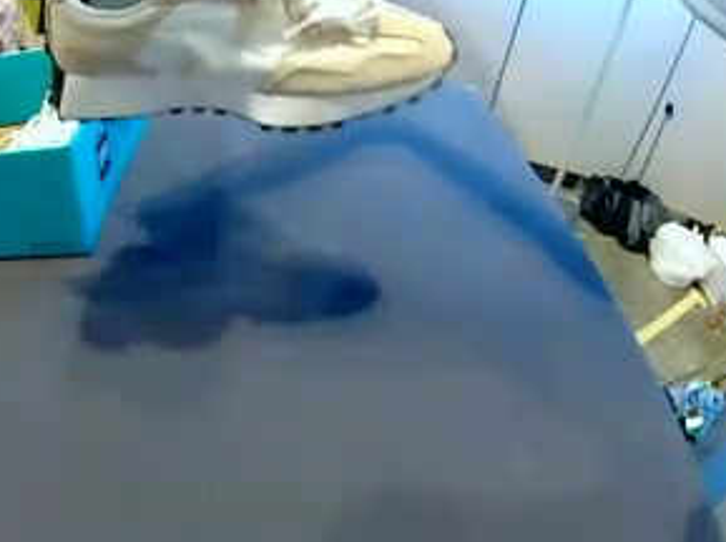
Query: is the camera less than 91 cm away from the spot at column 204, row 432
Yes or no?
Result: yes
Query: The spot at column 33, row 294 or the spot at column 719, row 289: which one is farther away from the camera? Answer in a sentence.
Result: The spot at column 719, row 289 is farther.
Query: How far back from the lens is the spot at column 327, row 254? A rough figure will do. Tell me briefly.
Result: Around 60 cm.
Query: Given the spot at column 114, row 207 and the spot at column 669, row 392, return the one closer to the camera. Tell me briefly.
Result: Going with the spot at column 114, row 207.
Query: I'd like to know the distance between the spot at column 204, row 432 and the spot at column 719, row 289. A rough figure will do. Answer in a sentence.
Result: It comes to 245 cm.
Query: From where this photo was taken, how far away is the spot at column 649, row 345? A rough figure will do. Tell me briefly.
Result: 185 cm from the camera.
